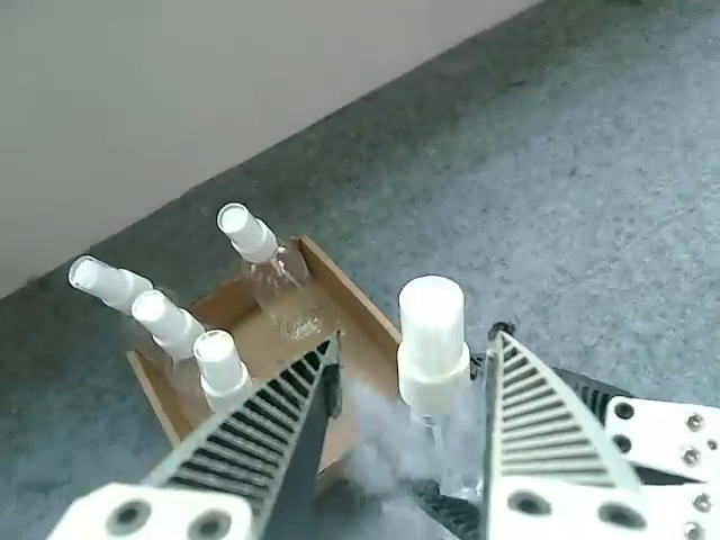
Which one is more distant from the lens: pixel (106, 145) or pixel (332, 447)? pixel (106, 145)
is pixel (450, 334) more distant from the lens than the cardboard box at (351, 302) no
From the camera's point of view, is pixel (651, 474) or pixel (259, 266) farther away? pixel (259, 266)
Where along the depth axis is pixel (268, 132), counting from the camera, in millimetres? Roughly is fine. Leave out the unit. 508
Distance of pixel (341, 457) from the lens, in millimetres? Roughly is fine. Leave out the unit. 301
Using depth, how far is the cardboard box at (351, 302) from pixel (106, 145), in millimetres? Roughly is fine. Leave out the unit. 246
